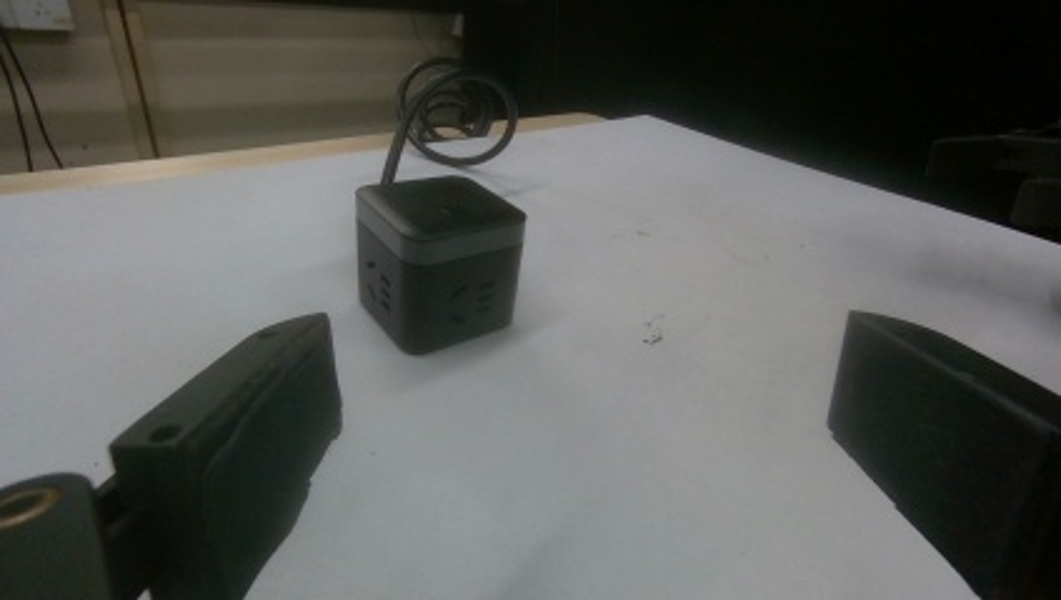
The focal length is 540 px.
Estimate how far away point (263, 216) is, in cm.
32.9
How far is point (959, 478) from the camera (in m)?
0.07
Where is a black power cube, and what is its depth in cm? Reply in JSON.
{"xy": [439, 231], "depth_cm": 21.3}
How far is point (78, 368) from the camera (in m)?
0.20
